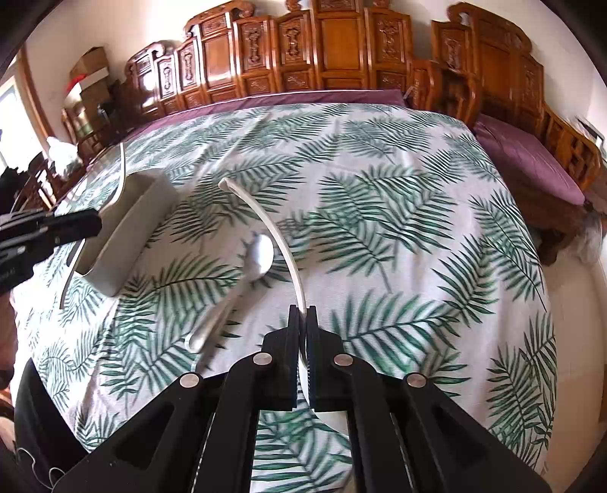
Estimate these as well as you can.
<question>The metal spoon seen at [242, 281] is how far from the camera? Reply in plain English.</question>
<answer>In this image, the depth of the metal spoon seen at [242, 281] is roughly 216 millimetres.</answer>
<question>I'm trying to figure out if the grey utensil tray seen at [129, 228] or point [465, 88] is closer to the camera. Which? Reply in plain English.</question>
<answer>Depth-wise, of the grey utensil tray seen at [129, 228] and point [465, 88], the nearer is the grey utensil tray seen at [129, 228].</answer>
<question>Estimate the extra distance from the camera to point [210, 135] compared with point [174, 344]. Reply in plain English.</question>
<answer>The front-to-back separation from point [174, 344] back to point [210, 135] is 279 millimetres.</answer>
